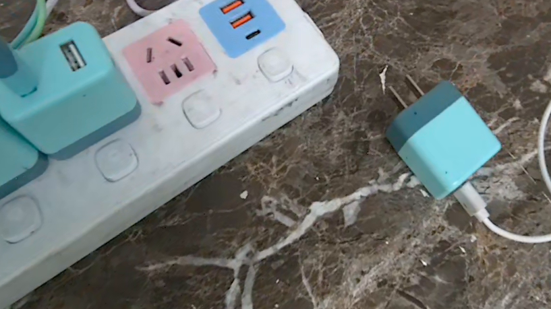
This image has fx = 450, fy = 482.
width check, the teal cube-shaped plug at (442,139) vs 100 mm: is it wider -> no
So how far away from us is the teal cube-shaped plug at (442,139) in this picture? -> 22.9 cm
